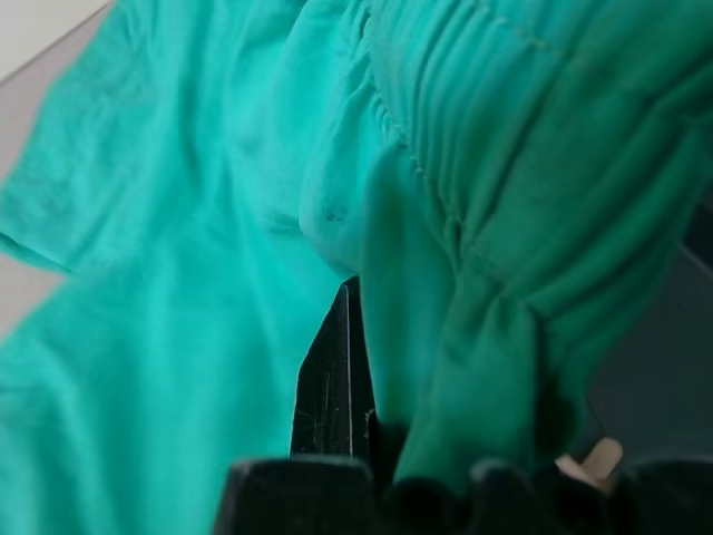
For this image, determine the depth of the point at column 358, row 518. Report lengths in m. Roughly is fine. 0.05 m
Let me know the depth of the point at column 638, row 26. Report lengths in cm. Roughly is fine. 11 cm
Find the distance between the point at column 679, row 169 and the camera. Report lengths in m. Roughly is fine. 0.11 m
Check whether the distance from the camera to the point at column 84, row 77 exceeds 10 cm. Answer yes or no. Yes
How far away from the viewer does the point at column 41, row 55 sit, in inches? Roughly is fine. 11 in
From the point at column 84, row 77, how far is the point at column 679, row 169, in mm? 313 mm
